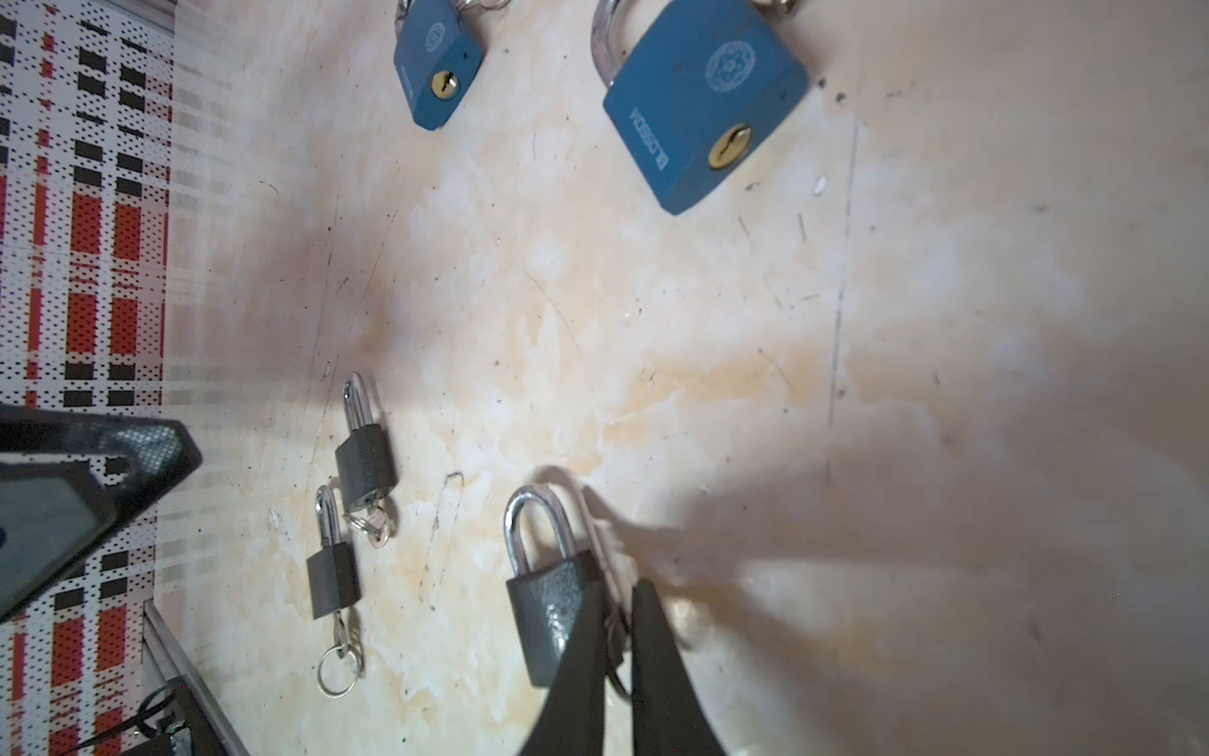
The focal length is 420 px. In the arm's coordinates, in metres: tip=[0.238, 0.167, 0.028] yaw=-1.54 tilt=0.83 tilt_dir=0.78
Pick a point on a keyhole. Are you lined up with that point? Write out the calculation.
Keyhole: at (732, 143)
Where the gripper would land, going straight down: (653, 583)
Offset right in the picture: about 0.029 m
Offset up in the picture: about 0.097 m
Picture right, in the arm's axes = (cos(yaw), sin(yaw)) = (cos(-1.54), sin(-1.54)) = (0.031, -1.000)
Picture up, in the arm's axes = (-sin(yaw), cos(yaw)) = (1.000, 0.031)
Move = offset right * picture right + offset up * picture up = 0.029 * (0.031, -1.000) + 0.097 * (1.000, 0.031) = (0.098, -0.026) m
Goal = tip + move = (0.238, 0.167) + (0.098, -0.026) = (0.336, 0.141) m
Distance to move = sqrt(0.098^2 + (-0.026)^2) = 0.101 m
Lined up (within 0.02 m)? 0.101 >= 0.02, so no
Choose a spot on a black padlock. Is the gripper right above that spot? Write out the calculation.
Black padlock: at (548, 591)
Where the gripper would land, going straight down: (653, 583)
Offset right in the picture: about -0.026 m
Offset up in the picture: about -0.003 m
Picture right, in the arm's axes = (cos(yaw), sin(yaw)) = (cos(-1.54), sin(-1.54)) = (0.031, -1.000)
Picture up, in the arm's axes = (-sin(yaw), cos(yaw)) = (1.000, 0.031)
Move = offset right * picture right + offset up * picture up = -0.026 * (0.031, -1.000) + (-0.003) * (1.000, 0.031) = (-0.004, 0.026) m
Goal = tip + move = (0.238, 0.167) + (-0.004, 0.026) = (0.234, 0.193) m
Distance to move = sqrt((-0.004)^2 + 0.026^2) = 0.026 m
Lined up (within 0.02 m)? 0.026 >= 0.02, so no
